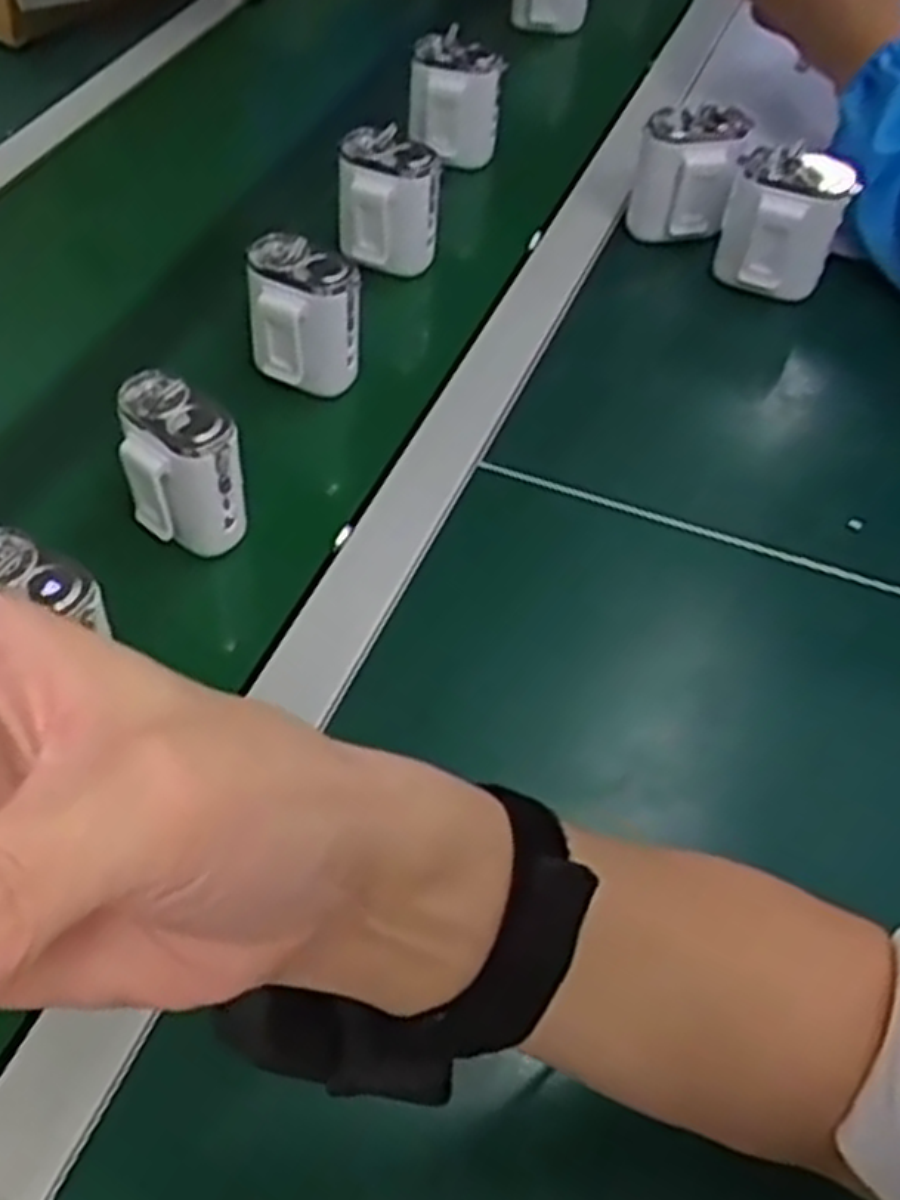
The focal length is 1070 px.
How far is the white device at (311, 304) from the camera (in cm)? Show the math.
Edge pixels: (303, 236), (303, 392)
Real size ≈ 9.4 cm
Size in pixels = 392 − 236 = 156 px
Distance = focal length × real size ÷ size in pixels = 1070 × 9.4 ÷ 156 = 64.5 cm
